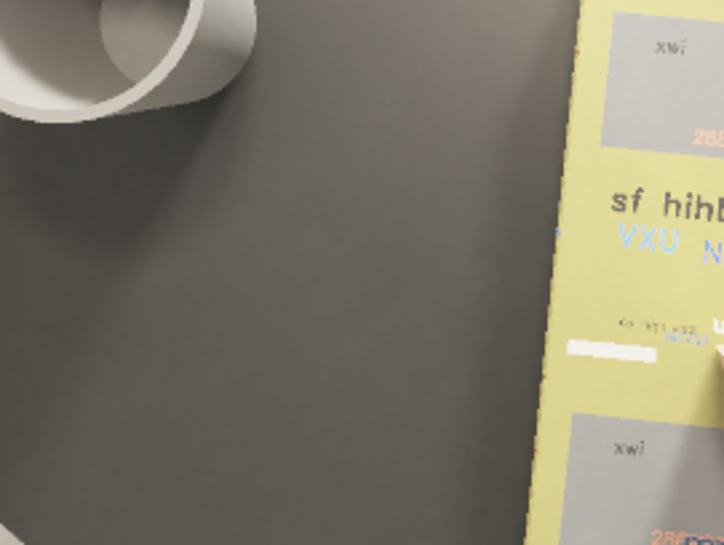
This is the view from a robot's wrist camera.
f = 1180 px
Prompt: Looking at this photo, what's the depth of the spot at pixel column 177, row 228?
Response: roughly 0.366m

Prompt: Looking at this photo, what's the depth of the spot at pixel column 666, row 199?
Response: roughly 0.307m

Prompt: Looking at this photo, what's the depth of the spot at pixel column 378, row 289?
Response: roughly 0.356m

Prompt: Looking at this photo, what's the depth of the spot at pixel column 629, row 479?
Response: roughly 0.314m

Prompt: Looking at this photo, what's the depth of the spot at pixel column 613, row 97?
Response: roughly 0.307m

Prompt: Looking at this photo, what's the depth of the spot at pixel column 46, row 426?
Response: roughly 0.377m

